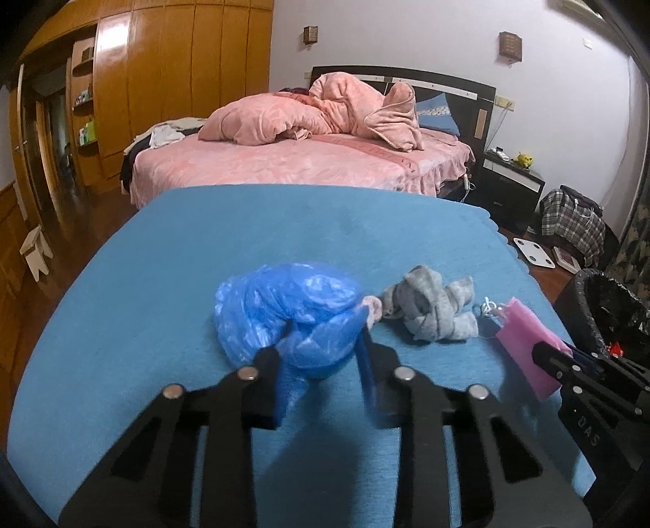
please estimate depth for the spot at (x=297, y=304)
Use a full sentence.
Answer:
The spot at (x=297, y=304) is at a depth of 113 mm.
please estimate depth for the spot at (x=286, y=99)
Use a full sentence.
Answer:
The spot at (x=286, y=99) is at a depth of 871 mm.
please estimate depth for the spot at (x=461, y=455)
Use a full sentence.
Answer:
The spot at (x=461, y=455) is at a depth of 49 mm.
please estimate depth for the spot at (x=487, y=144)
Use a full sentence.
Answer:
The spot at (x=487, y=144) is at a depth of 1574 mm.
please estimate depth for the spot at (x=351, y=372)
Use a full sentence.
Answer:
The spot at (x=351, y=372) is at a depth of 153 mm.
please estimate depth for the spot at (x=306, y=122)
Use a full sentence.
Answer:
The spot at (x=306, y=122) is at a depth of 954 mm.
